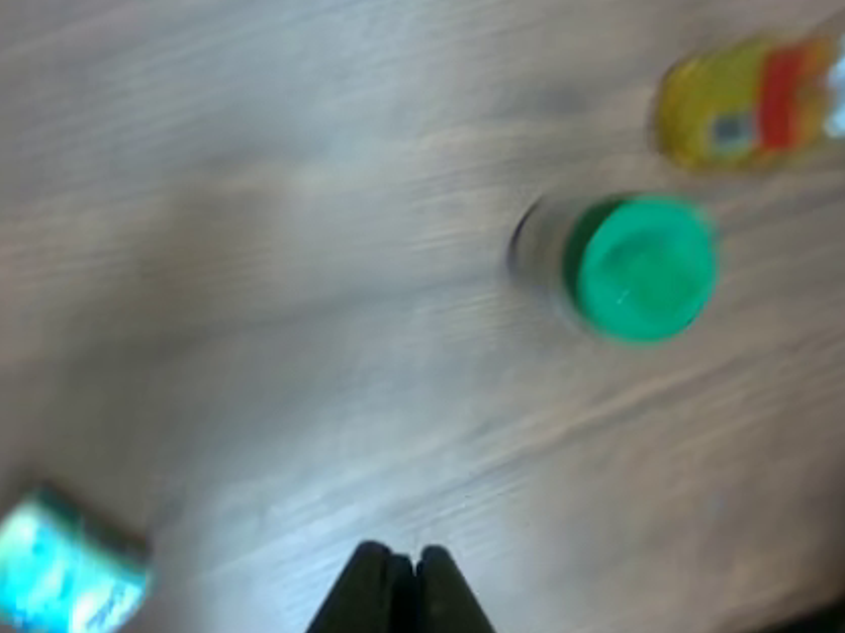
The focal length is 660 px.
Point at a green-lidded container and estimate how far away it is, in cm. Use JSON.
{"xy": [613, 251], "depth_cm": 28.6}
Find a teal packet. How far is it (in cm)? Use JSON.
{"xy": [57, 577], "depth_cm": 32.3}
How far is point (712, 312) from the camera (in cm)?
39.7
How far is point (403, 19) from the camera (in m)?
0.326
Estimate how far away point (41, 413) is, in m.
0.330
